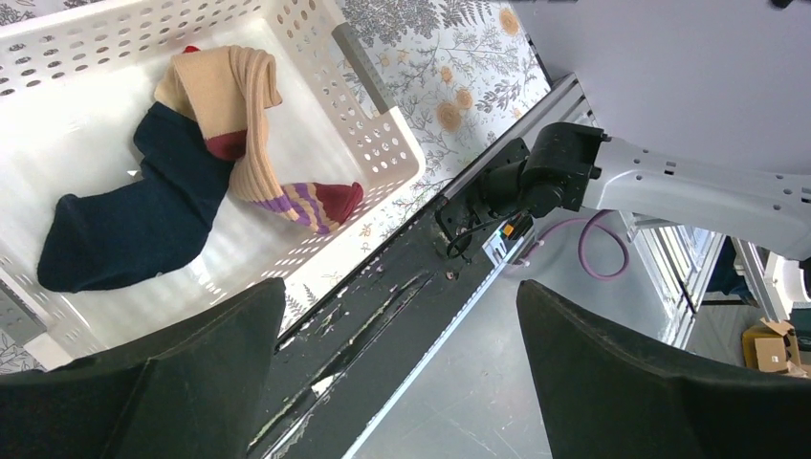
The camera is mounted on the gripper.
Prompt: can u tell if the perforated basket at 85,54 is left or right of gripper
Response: left

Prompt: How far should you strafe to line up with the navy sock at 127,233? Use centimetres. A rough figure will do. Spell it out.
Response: left: eighteen centimetres

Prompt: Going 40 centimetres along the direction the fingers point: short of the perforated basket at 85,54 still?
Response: no

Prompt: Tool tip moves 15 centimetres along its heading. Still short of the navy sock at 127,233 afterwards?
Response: no

